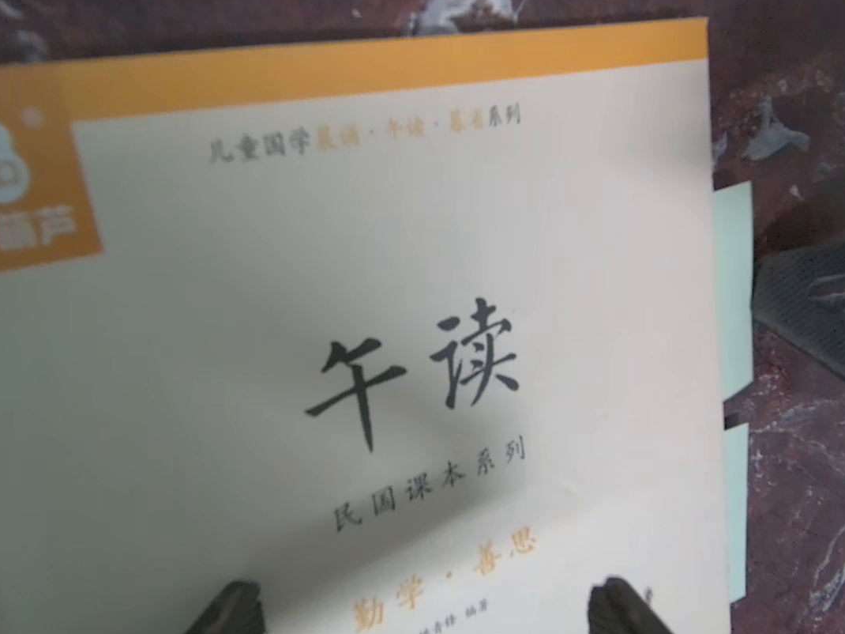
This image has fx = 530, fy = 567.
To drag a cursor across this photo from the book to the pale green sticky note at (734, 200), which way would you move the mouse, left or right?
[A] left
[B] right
B
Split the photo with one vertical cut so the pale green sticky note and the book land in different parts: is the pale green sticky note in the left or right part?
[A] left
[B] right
B
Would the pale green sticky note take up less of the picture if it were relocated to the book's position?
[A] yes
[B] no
B
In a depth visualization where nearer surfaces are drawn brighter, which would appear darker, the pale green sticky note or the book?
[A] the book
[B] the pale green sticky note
B
